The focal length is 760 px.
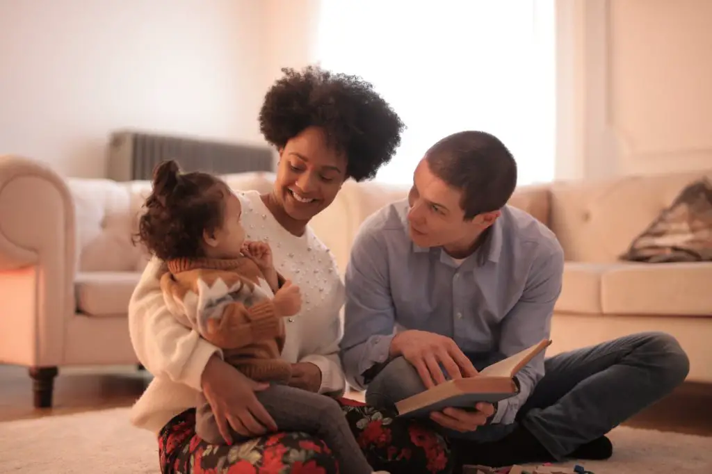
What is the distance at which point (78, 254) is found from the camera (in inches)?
102

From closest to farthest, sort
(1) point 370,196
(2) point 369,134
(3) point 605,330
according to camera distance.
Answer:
(2) point 369,134 < (3) point 605,330 < (1) point 370,196

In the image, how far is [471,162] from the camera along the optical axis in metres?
1.38

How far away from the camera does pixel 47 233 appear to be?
2428 mm

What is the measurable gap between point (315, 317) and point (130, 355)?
1440 millimetres

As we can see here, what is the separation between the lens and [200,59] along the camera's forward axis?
559cm

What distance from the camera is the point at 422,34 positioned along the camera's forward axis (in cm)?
498

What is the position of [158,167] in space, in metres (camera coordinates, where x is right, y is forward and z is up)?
(-0.30, 1.16, 0.11)

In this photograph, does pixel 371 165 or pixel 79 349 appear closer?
pixel 371 165

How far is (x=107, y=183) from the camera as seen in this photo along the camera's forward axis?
3.20 metres

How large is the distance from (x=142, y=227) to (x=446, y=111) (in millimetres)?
3880

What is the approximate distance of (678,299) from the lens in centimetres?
232

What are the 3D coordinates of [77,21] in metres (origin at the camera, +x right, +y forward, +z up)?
(-1.78, 4.88, 1.38)

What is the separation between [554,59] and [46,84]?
10.1ft

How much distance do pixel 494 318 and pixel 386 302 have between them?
22cm

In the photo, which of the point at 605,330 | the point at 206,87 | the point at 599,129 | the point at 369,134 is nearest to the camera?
the point at 369,134

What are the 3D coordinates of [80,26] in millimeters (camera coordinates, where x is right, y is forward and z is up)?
(-1765, 4895, 1347)

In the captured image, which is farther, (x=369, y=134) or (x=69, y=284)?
(x=69, y=284)

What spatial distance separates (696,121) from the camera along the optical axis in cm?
407

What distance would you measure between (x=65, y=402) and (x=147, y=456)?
990 mm

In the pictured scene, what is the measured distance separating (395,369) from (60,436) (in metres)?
1.05

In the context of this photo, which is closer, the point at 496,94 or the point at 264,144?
the point at 496,94

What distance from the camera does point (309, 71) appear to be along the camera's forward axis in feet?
5.12
